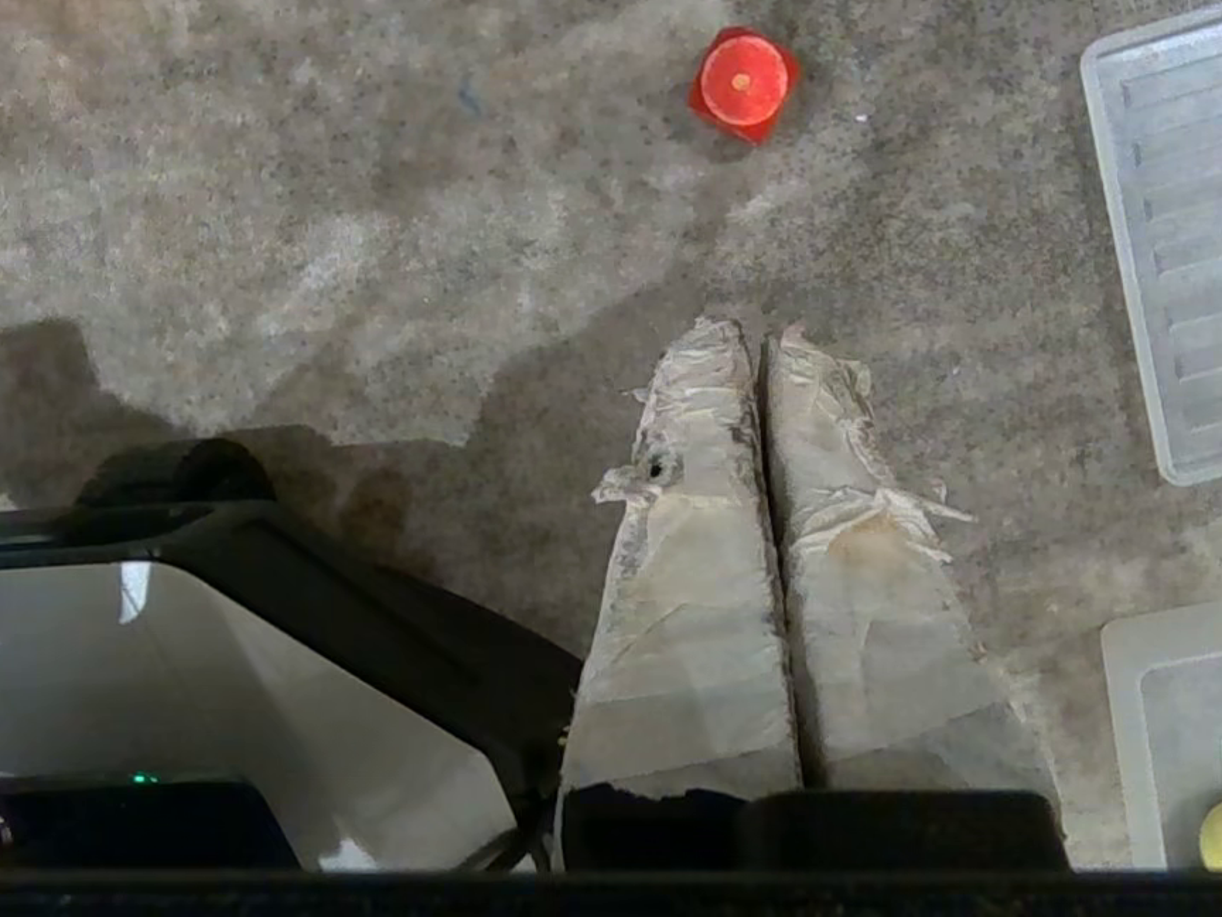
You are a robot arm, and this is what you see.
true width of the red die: 1.9 inches
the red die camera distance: 19.1 inches
